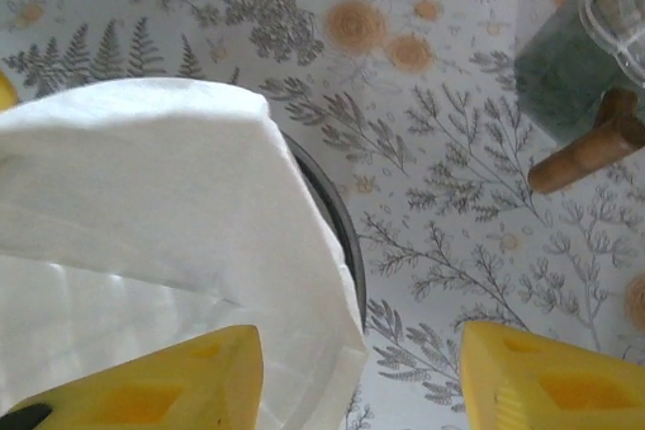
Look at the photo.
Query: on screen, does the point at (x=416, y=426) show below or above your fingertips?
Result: below
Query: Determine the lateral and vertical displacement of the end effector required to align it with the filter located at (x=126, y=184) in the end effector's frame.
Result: left: 6.5 centimetres, then up: 0.7 centimetres
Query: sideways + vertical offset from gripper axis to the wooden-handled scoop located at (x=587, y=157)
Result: right: 11.8 centimetres, then down: 3.4 centimetres
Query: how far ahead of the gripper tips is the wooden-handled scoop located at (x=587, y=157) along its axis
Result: 15.6 centimetres
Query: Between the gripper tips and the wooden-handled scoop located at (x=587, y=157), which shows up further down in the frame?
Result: the gripper tips
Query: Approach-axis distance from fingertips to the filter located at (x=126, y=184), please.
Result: 5.3 centimetres
